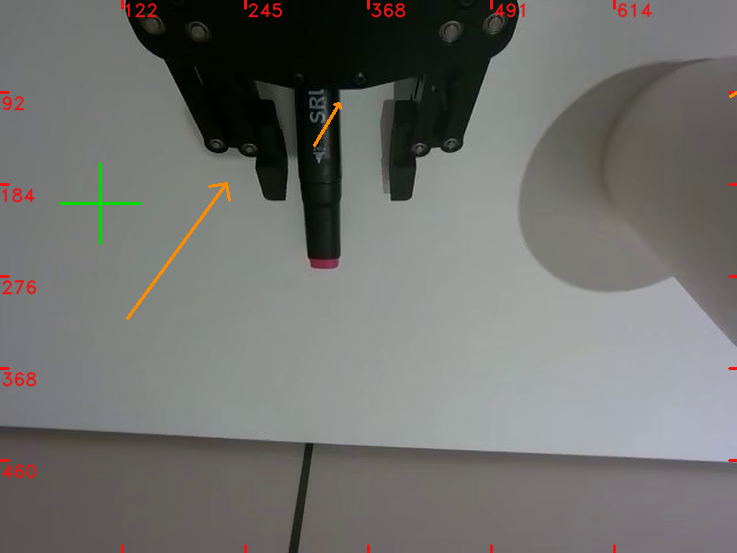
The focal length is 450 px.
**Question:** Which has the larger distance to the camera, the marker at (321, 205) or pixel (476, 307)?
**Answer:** pixel (476, 307)

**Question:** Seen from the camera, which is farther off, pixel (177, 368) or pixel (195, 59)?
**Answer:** pixel (177, 368)

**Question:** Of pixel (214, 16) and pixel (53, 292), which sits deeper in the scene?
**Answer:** pixel (53, 292)

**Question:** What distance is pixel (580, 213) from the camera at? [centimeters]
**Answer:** 17.8 centimeters

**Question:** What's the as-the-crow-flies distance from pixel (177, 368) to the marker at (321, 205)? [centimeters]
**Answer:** 11.7 centimeters

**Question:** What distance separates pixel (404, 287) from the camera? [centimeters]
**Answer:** 19.5 centimeters

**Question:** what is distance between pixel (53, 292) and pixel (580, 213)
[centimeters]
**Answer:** 22.7 centimeters

